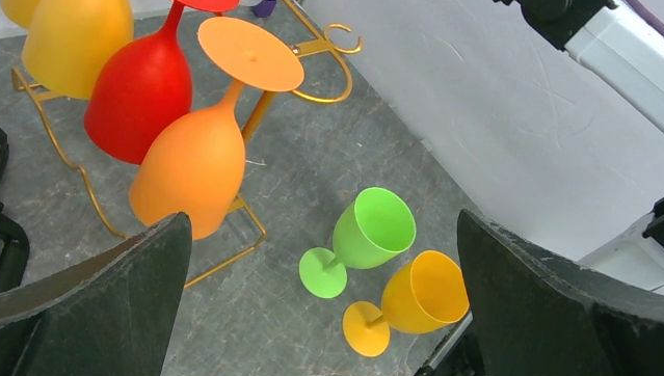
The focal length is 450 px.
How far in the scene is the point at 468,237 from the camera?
13.7 cm

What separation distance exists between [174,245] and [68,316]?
0.173 feet

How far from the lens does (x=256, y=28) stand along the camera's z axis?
0.320 meters

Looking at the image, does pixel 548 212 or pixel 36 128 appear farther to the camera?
pixel 548 212

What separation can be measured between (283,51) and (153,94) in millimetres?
114

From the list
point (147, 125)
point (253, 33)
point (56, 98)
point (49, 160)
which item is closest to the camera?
point (253, 33)

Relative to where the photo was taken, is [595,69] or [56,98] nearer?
[595,69]

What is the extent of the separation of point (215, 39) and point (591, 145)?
687 millimetres

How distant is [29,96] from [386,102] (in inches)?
25.47

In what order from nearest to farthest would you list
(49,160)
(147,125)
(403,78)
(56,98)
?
(147,125) → (49,160) → (56,98) → (403,78)

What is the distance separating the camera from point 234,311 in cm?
55.6

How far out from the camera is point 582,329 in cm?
7.7

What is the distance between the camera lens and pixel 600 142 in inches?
28.85

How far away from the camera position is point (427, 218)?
2.630 feet

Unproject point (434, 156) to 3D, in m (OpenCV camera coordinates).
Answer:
(0.210, -0.066, 0.917)

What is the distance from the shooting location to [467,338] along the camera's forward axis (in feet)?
2.234

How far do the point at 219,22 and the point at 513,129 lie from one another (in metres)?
0.664

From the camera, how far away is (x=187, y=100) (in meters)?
0.380

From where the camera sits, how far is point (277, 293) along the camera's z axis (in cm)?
59.6

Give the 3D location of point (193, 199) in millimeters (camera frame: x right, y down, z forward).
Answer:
(-105, 9, 342)

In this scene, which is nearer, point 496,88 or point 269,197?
point 269,197

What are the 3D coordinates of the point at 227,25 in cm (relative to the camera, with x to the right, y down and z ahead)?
(-7.2, -11.2, 30.2)

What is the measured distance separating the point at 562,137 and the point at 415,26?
34.4 centimetres
